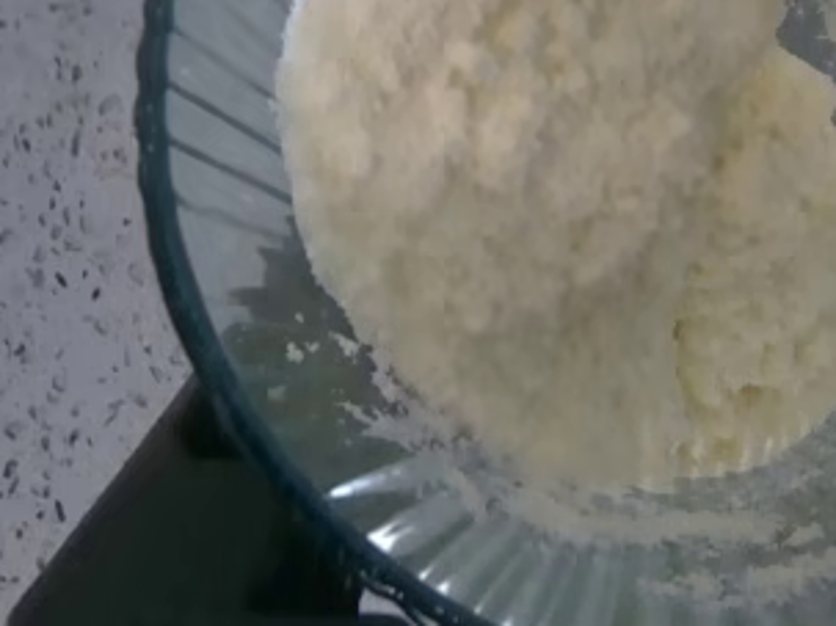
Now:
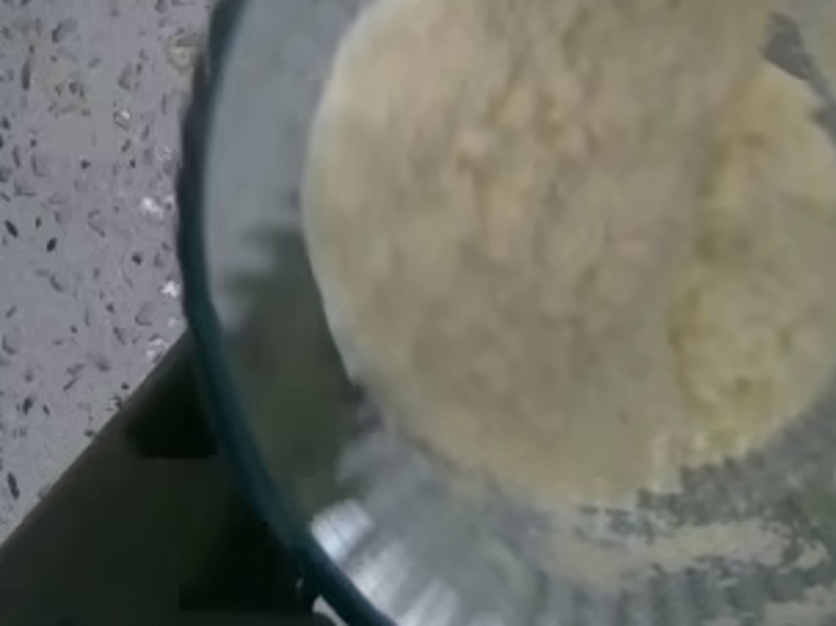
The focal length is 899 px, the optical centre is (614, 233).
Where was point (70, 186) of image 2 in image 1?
[113, 241]
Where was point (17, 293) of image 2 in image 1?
[66, 337]
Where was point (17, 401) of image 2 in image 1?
[64, 434]
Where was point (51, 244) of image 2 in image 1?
[95, 293]
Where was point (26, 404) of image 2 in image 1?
[72, 436]
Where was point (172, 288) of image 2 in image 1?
hidden
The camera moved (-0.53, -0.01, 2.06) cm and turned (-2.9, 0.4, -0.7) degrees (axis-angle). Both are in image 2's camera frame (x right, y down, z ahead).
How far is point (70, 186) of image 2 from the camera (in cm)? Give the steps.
Same point in image 1: (113, 241)
Lens distortion: small
Without the rotation = (113, 241) rotated by (2.9, -0.4, 0.7) degrees = (104, 189)
Shift in x = 104 - 70 = 34 px
Pixels from centre = 104 - 614 = -510 px
Depth = (focal length * move right - pixels from centre * move ahead) / shift = (899 * (-0.53) - (-510) * 2.06) / 34 = (-476.47 - (-1050.6)) / 34 = 574.13 / 34 = 16.9 cm
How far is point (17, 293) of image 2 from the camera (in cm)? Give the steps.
Same point in image 1: (66, 337)
Lens distortion: small
Without the rotation = (66, 337) rotated by (2.9, -0.4, 0.7) degrees = (59, 285)
Shift in x = 59 - 17 = 42 px
Pixels from centre = 59 - 614 = -555 px
Depth = (focal length * move right - pixels from centre * move ahead) / shift = (899 * (-0.53) - (-555) * 2.06) / 42 = (-476.47 - (-1143.3)) / 42 = 666.83 / 42 = 15.9 cm
